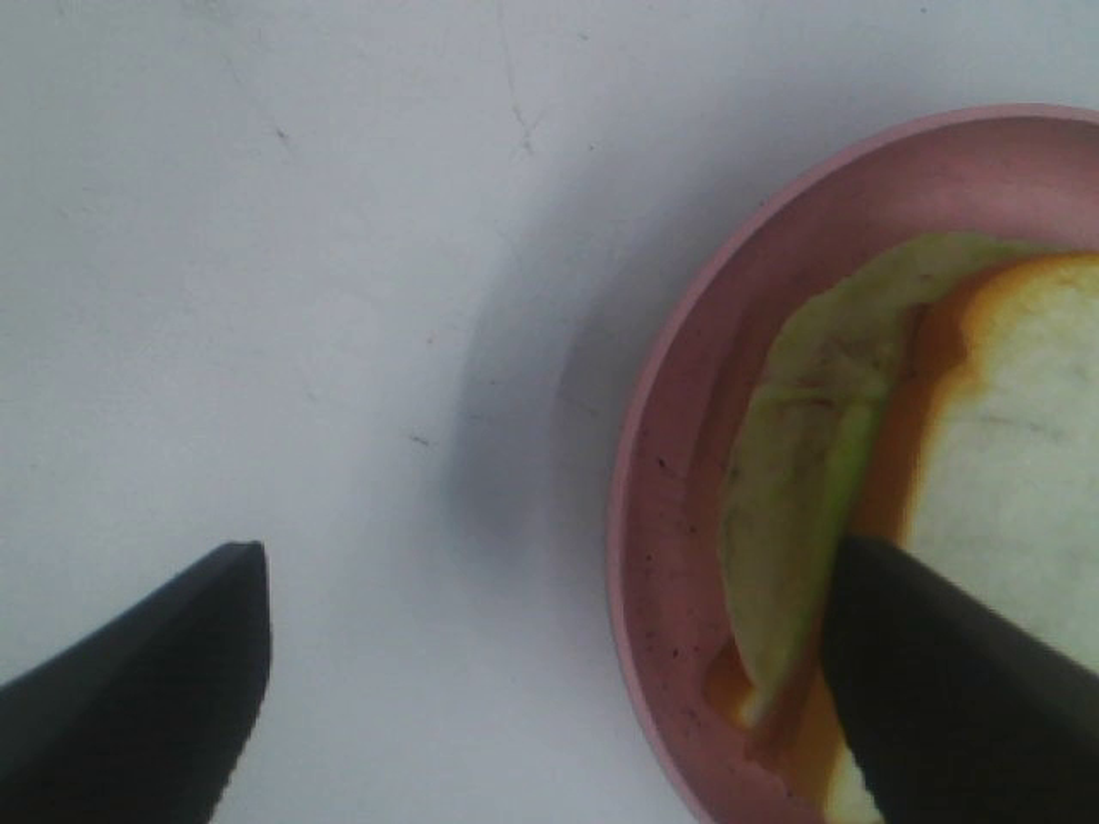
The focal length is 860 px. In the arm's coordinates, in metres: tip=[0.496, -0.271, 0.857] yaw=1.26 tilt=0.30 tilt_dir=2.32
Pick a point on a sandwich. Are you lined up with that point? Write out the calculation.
Sandwich: at (1015, 430)
Where the gripper would land: (480, 454)
Gap right in the picture ≈ 0.112 m
Gap up in the picture ≈ 0.014 m
Picture right, in the arm's axes = (cos(yaw), sin(yaw)) = (cos(1.26), sin(1.26)) = (0.306, 0.952)
Picture up, in the arm's axes = (-sin(yaw), cos(yaw)) = (-0.952, 0.306)
Move = gap right × picture right + gap up × picture up = 0.112 × (0.306, 0.952) + 0.014 × (-0.952, 0.306) = (0.021, 0.111) m
Target = tip + move = (0.496, -0.271) + (0.021, 0.111) = (0.517, -0.160) m
Distance to move = √(0.021² + 0.111²) = 0.113 m
Lined up (within 0.02 m)? 0.113 ≥ 0.02, so no
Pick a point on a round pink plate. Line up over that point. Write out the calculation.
Round pink plate: at (661, 445)
Where the gripper would land: (480, 454)
Gap right in the picture ≈ 0.046 m
Gap up in the picture ≈ 0.003 m
Picture right, in the arm's axes = (cos(yaw), sin(yaw)) = (cos(1.26), sin(1.26)) = (0.306, 0.952)
Picture up, in the arm's axes = (-sin(yaw), cos(yaw)) = (-0.952, 0.306)
Move = gap right × picture right + gap up × picture up = 0.046 × (0.306, 0.952) + 0.003 × (-0.952, 0.306) = (0.011, 0.045) m
Target = tip + move = (0.496, -0.271) + (0.011, 0.045) = (0.507, -0.226) m
Distance to move = √(0.011² + 0.045²) = 0.046 m
Lined up before moving (within 0.02 m)? 0.046 ≥ 0.02, so no
